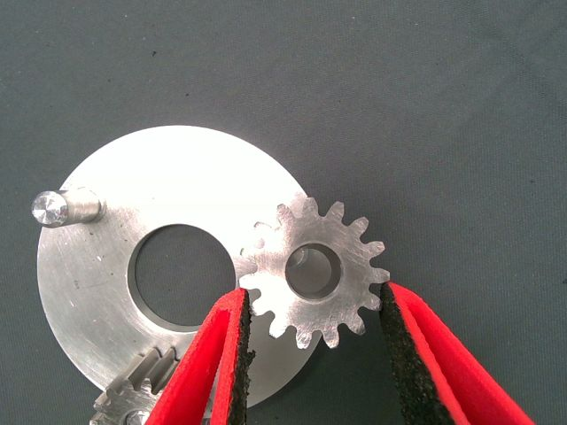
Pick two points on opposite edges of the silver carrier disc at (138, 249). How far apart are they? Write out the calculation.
Real span: about 12.6 cm
Endpoints: (59, 343), (234, 137)
Span in pixels = sqrt((234 - 59)^2 + (343 - 137)^2) = 270 px
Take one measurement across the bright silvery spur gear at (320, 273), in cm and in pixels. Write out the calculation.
Real span: about 3.5 cm
Endpoints: (257, 268), (387, 280)
Span in pixels = sqrt((387 - 257)^2 + (280 - 268)^2) = 131 px
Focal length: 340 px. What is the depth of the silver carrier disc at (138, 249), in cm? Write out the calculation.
Depth = focal length * real span / span in pixels = 340 * 12.6 / 270 = 15.9 cm
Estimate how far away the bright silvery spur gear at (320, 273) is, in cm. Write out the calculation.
Depth = focal length * real span / span in pixels = 340 * 3.5 / 131 = 9.1 cm
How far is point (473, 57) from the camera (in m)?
0.148
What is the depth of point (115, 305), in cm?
15.6
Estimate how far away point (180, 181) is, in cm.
15.0
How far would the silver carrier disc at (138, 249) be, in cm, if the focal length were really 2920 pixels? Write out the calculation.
Depth = focal length * real span / span in pixels = 2920 * 12.6 / 270 = 136.3 cm
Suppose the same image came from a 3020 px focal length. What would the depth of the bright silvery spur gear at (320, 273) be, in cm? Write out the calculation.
Depth = focal length * real span / span in pixels = 3020 * 3.5 / 131 = 80.7 cm
